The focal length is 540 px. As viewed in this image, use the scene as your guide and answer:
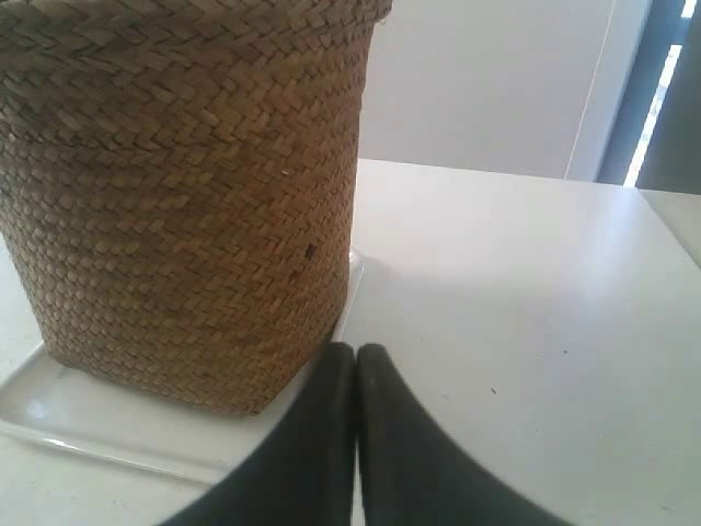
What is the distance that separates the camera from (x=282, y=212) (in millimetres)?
271

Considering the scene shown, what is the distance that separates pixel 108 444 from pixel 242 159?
182 mm

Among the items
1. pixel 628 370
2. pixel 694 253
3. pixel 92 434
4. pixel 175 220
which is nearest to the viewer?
pixel 175 220

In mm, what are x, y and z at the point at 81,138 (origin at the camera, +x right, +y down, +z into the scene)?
(-110, -42, 224)

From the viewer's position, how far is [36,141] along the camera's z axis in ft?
0.75

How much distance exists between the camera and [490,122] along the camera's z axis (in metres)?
1.08

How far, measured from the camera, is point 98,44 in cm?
19.4

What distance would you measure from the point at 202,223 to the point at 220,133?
4.5 centimetres

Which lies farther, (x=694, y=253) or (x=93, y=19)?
(x=694, y=253)

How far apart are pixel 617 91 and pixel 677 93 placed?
0.13 meters

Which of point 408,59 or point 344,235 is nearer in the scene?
point 344,235

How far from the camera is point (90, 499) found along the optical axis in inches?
10.82

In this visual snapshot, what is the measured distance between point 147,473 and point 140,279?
0.11 meters

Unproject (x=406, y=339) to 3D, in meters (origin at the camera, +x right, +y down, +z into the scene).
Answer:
(0.042, 0.072, 0.397)

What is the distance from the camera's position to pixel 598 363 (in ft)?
1.27

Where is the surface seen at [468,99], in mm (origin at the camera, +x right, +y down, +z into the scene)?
(234, -279, 1065)

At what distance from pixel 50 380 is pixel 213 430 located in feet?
0.37

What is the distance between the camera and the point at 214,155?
237mm

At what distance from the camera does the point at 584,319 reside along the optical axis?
43.2 centimetres

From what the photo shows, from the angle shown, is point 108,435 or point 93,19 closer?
point 93,19

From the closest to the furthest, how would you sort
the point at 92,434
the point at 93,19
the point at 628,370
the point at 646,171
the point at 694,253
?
1. the point at 93,19
2. the point at 92,434
3. the point at 628,370
4. the point at 694,253
5. the point at 646,171

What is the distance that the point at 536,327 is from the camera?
420 millimetres

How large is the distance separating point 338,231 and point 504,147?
0.86m
